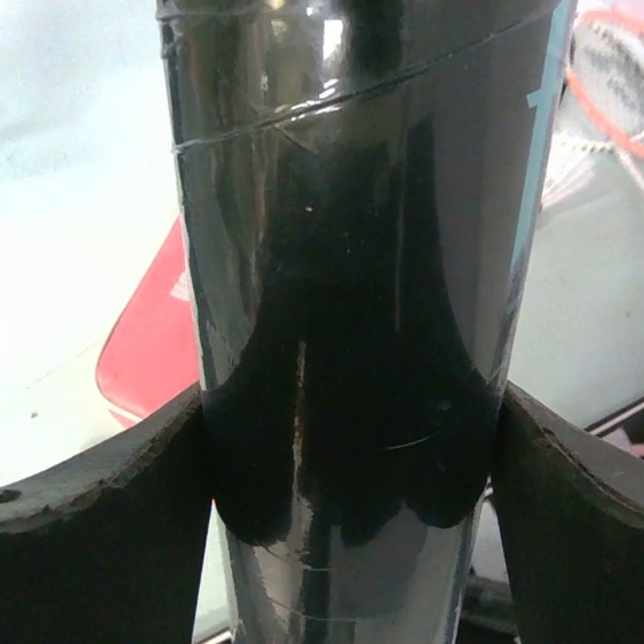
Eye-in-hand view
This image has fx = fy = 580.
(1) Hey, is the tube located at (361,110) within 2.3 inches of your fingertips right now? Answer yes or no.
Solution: no
